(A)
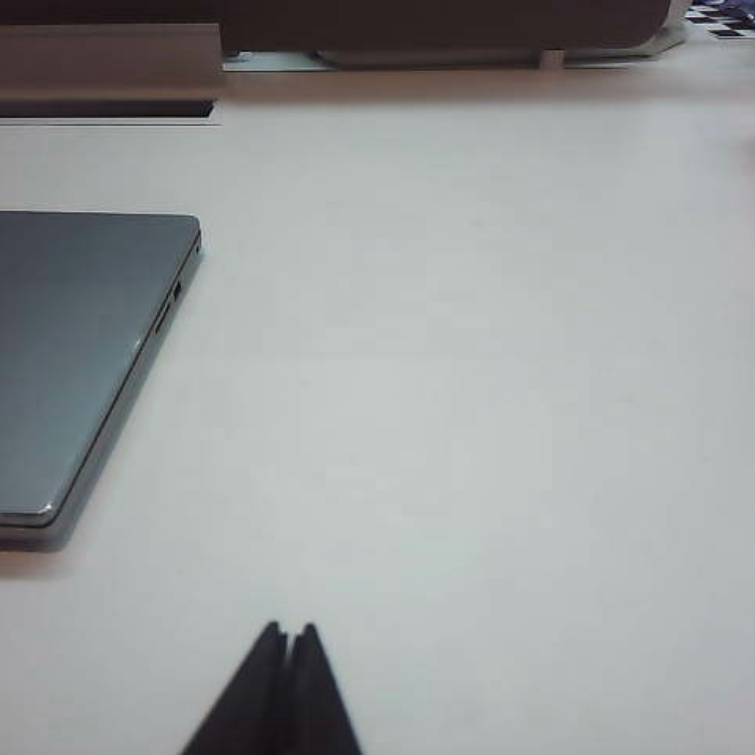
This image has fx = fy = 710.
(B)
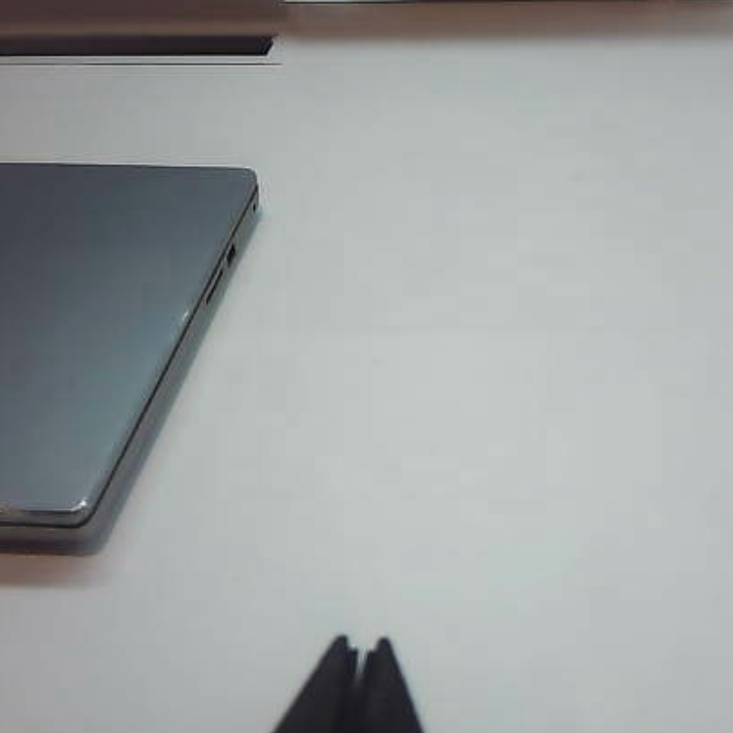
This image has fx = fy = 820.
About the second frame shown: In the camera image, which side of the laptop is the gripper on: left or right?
right

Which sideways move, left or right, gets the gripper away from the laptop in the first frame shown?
right

